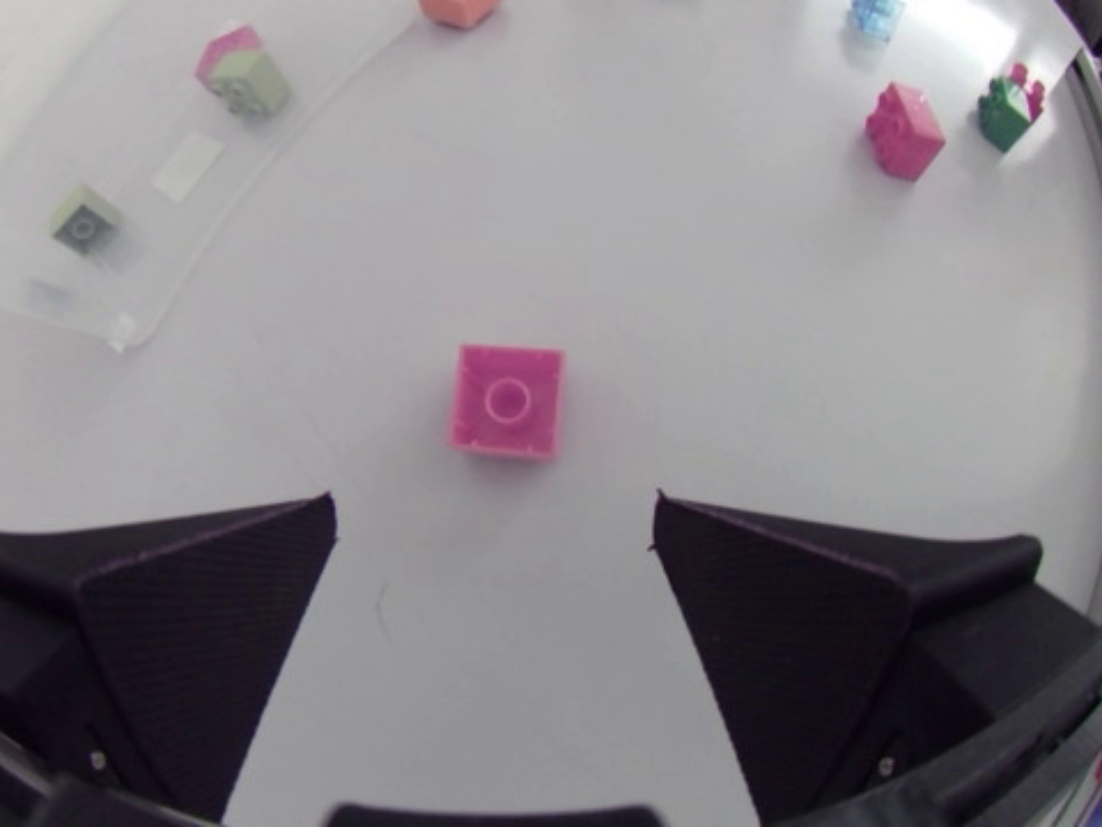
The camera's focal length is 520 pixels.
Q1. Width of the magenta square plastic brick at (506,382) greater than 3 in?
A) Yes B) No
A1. B) No

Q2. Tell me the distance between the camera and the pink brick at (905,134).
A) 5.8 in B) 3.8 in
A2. A) 5.8 in

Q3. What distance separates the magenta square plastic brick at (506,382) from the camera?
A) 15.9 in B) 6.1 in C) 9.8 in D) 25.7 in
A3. B) 6.1 in

